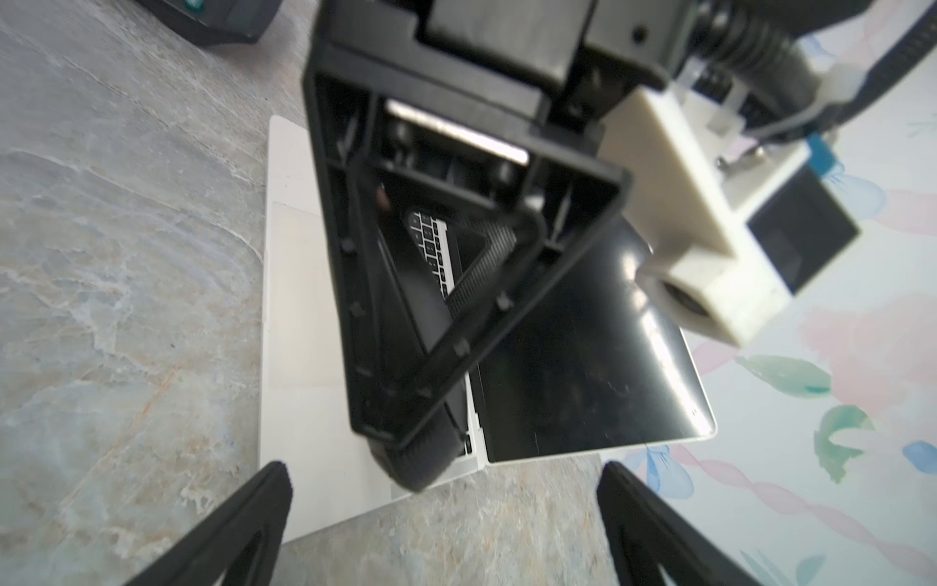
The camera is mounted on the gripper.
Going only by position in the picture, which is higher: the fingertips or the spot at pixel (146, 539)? The fingertips
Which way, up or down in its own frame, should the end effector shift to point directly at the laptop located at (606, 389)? Down
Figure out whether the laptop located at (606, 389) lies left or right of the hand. Right
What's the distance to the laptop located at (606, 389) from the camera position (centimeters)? 31.6 cm
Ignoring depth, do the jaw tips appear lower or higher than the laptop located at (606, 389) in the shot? Lower
